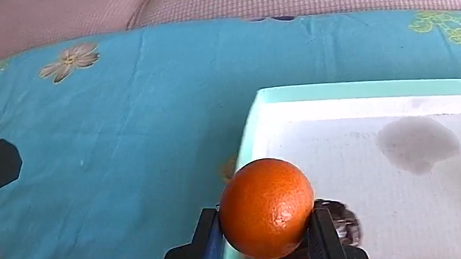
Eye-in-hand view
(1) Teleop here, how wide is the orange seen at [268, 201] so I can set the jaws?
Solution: about 2.9 cm
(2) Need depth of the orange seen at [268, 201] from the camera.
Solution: about 10.8 cm
